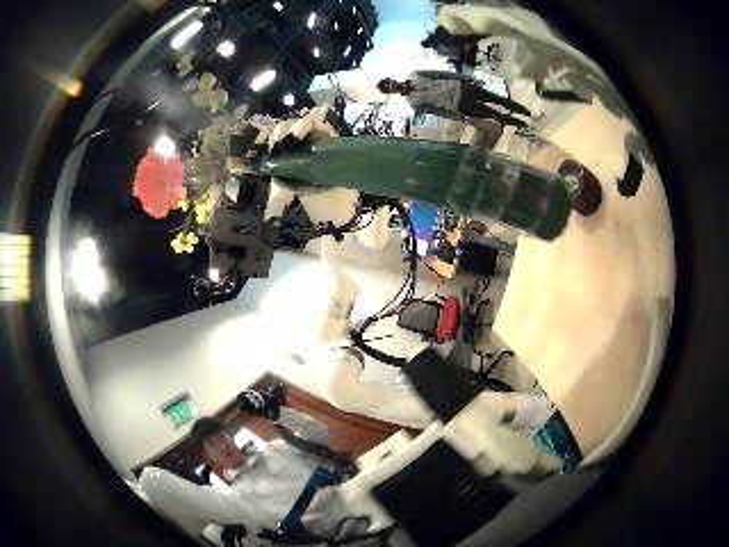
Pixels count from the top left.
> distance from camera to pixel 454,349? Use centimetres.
Approx. 132.7 cm
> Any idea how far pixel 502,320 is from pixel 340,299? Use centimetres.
Approx. 64.0 cm
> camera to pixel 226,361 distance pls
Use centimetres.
Approx. 136.8 cm
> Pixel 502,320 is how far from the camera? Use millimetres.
Approx. 542 mm
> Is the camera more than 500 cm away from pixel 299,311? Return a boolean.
False
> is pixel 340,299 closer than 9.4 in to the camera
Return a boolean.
False
